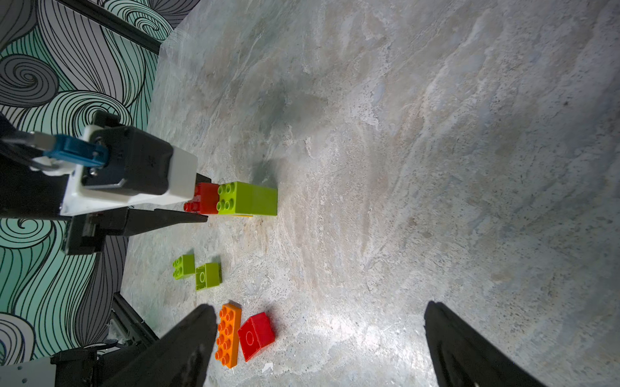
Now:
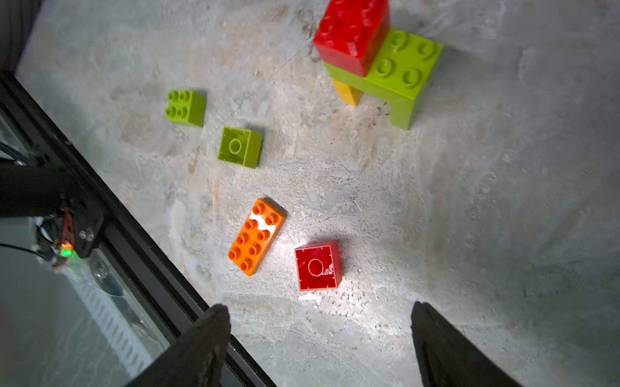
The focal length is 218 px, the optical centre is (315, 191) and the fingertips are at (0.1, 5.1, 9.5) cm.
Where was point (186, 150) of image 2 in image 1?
[191, 292]
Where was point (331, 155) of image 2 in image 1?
[250, 253]
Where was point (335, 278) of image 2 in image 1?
[260, 340]
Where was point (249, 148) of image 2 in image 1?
[207, 274]
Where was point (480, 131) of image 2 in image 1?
[305, 194]
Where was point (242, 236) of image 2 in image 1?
[219, 337]
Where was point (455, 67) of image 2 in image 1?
[283, 167]
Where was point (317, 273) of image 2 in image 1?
[251, 342]
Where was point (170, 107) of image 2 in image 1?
[175, 271]
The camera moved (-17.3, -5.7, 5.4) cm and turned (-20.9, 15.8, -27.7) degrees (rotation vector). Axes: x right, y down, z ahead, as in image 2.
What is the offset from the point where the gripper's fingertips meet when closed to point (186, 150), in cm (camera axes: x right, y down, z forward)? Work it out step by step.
Same point in image 1: (191, 292)
Lens distortion: small
Corrected for the turn = (191, 292) rotated by (20.9, -15.8, 27.7) degrees = (83, 126)
Disparity in x = 83 - 186 = -103 px
Pixels from centre = 83 - 315 = -232 px
Depth = (focal length * move right - pixels from centre * move ahead) / disparity = (218 * (-17.3) - (-232) * 5.4) / (-103) = (-3771.4 - (-1252.8)) / (-103) = -2518.6 / (-103) = 24.5 cm
Right of the camera ≈ -14.6 cm
Down from the camera ≈ -4.3 cm
From the fingertips = (right, down, depth) - fingertips = (-14.6, -4.3, 24.5) - (0.1, 5.1, 9.5) = (-14.7, -9.4, 15.0) cm
Would closing now pinch that exact spot? no
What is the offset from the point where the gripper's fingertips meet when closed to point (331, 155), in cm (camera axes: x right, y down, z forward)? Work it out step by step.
Same point in image 1: (250, 253)
Lens distortion: small
Corrected for the turn = (250, 253) rotated by (20.9, -15.8, 27.7) degrees = (174, 119)
Disparity in x = 174 - 331 = -157 px
Pixels from centre = 174 - 315 = -141 px
Depth = (focal length * move right - pixels from centre * move ahead) / disparity = (218 * (-17.3) - (-141) * 5.4) / (-157) = (-3771.4 - (-761.4)) / (-157) = -3010 / (-157) = 19.2 cm
Right of the camera ≈ 1.4 cm
Down from the camera ≈ -3.0 cm
From the fingertips = (right, down, depth) - fingertips = (1.4, -3.0, 19.2) - (0.1, 5.1, 9.5) = (1.3, -8.1, 9.7) cm
Would closing now pinch that exact spot? no
